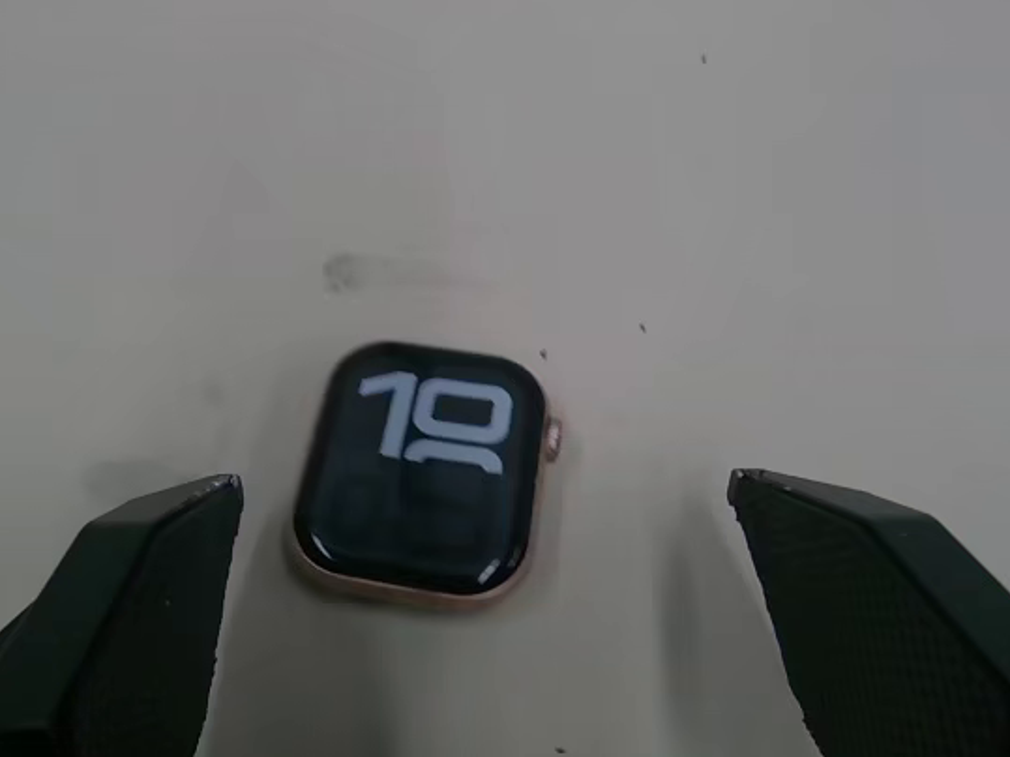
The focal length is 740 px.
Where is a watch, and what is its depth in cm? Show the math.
Pixel: (435, 441)
Opposite edges: (394, 600), (459, 350)
Span in the image = sqrt((459 - 394)^2 + (600 - 350)^2) = 258 px
Real span: about 4.2 cm
Depth = focal length * real span / span in the image = 740 * 4.2 / 258 = 12.0 cm
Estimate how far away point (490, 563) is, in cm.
10.9
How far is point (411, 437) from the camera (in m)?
0.12
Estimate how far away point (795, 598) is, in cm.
8.8
